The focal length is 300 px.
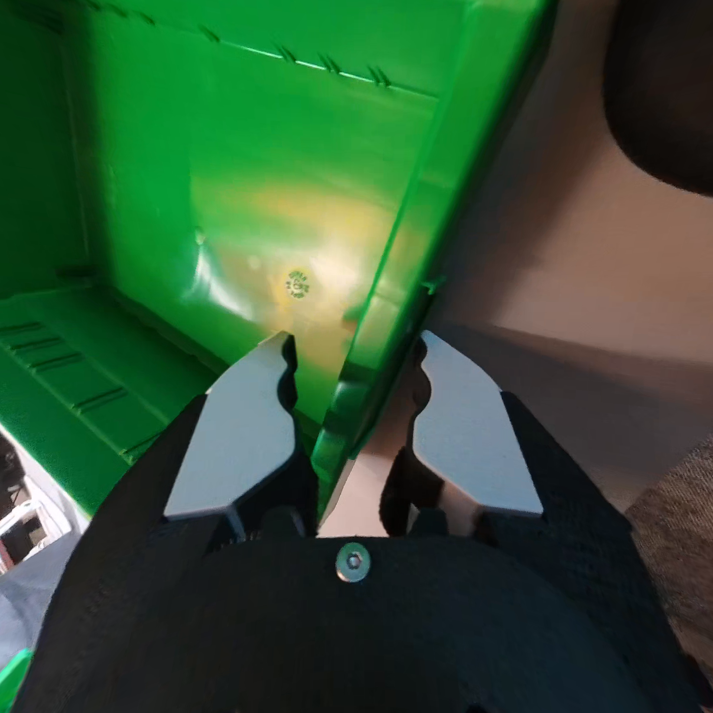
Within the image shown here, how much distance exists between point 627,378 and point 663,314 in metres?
0.03

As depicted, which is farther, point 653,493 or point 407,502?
point 653,493

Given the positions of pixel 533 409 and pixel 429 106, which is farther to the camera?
pixel 533 409

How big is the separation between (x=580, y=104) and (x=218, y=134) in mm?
161

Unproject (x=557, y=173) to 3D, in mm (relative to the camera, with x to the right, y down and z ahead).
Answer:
(70, -63, 104)

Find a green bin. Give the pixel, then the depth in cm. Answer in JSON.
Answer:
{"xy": [231, 193], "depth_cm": 16.5}

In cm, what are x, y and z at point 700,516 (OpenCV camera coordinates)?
(85.8, 39.9, 74.7)

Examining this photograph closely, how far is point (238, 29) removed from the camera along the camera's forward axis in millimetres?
129

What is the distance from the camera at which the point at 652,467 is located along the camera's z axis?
4.64 inches

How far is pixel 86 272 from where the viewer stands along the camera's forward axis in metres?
0.25

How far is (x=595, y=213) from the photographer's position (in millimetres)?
102

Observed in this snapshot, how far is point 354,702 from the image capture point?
0.04 meters

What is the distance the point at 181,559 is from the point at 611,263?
14.7cm

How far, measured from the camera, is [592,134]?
0.317 ft

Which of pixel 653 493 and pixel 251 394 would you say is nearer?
pixel 251 394

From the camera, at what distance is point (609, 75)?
8.6cm

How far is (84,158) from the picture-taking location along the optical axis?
0.21 m

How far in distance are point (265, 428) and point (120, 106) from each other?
23.2 cm
